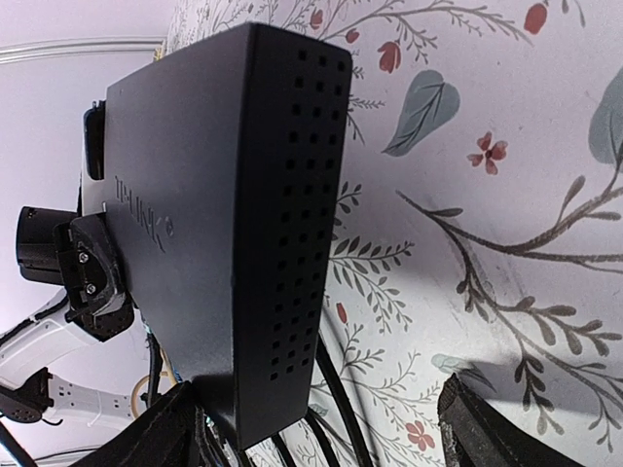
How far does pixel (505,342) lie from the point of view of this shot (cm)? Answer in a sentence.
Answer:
From the viewpoint of this photo, pixel (505,342) is 7.6 centimetres away.
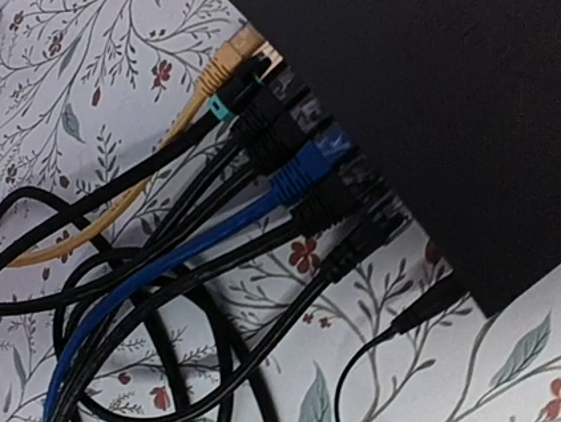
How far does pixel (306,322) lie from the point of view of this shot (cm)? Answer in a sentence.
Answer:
From the viewpoint of this photo, pixel (306,322) is 16.3 centimetres away.
